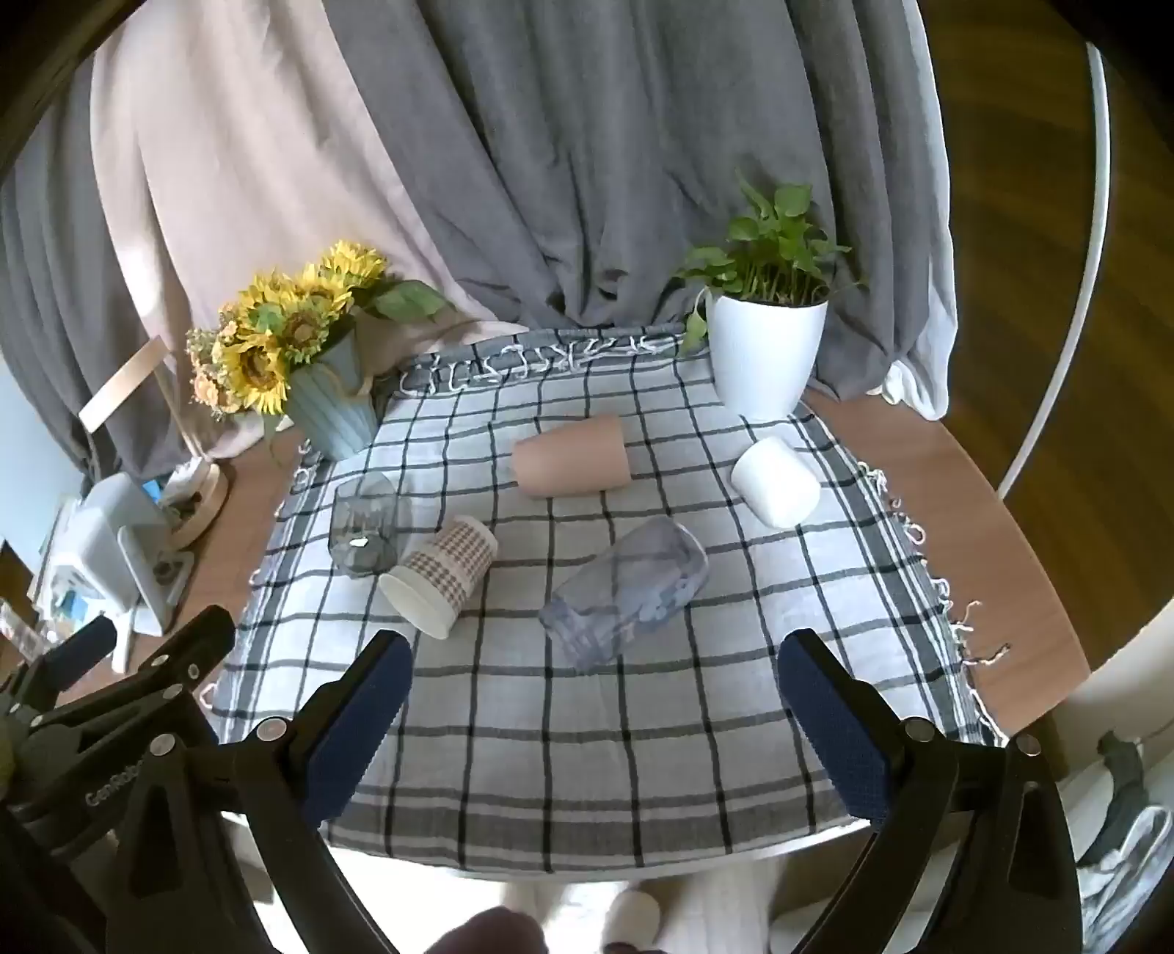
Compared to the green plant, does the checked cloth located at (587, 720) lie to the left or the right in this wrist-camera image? Left
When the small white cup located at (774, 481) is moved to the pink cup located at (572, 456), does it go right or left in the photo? Left
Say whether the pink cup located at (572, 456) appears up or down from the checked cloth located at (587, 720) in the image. Up
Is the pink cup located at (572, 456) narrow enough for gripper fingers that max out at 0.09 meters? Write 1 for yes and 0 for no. 1
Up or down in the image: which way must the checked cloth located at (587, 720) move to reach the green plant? Up
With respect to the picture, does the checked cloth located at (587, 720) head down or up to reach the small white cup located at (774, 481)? Up
